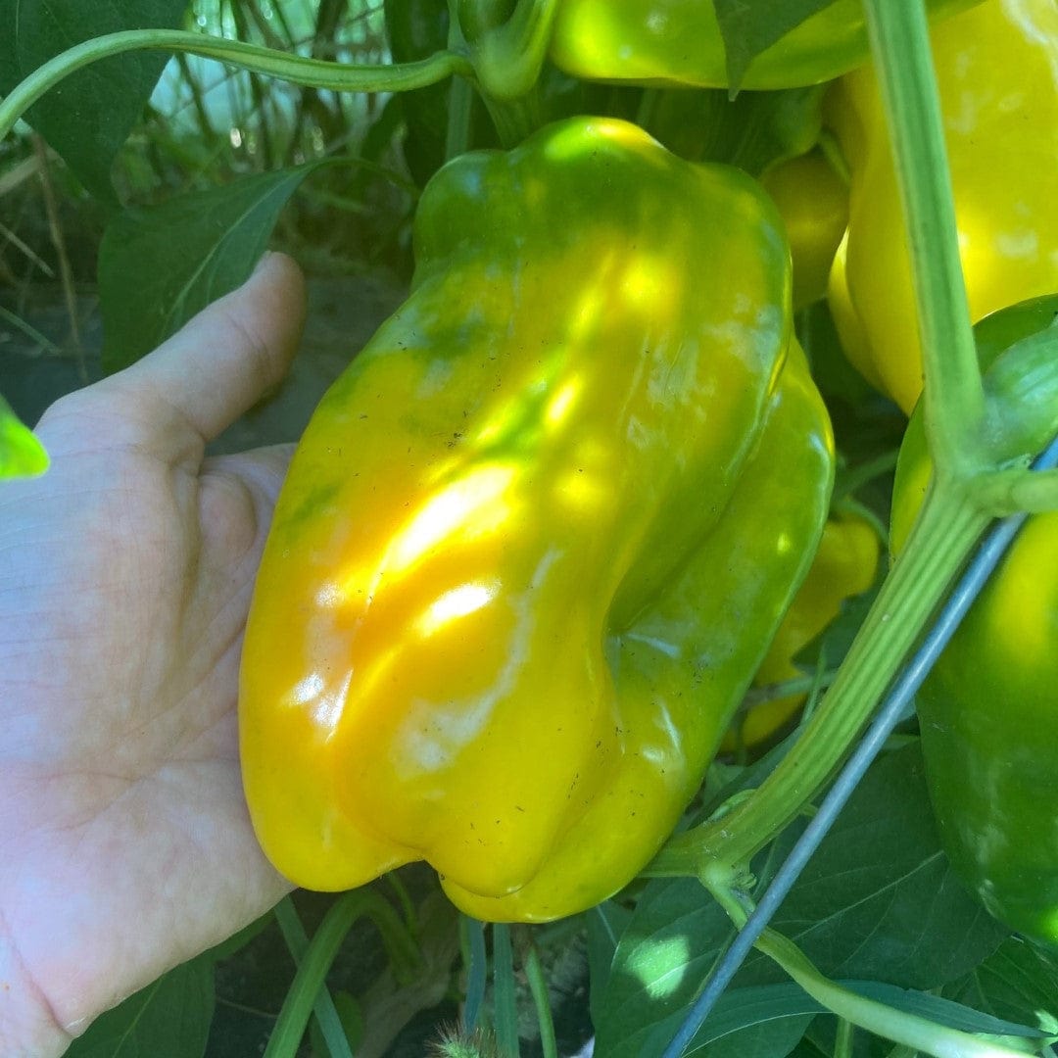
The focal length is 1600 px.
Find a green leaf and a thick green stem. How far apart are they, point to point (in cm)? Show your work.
Green leaf: at (884, 891), depth ≈ 33.6 cm
Thick green stem: at (844, 695), depth ≈ 28.9 cm
Offset across the image ≈ 5.0 cm
Depth offset = 33.6 - 28.9 = 4.7 cm
Total distance = sqrt(offset across the image^2 + depth offset^2) = sqrt(5.0^2 + 4.7^2) = 6.9 cm
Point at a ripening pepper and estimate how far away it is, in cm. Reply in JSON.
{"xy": [539, 530], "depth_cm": 32.1}
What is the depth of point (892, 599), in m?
0.282
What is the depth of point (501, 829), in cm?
31.5
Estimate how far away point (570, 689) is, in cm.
32.2
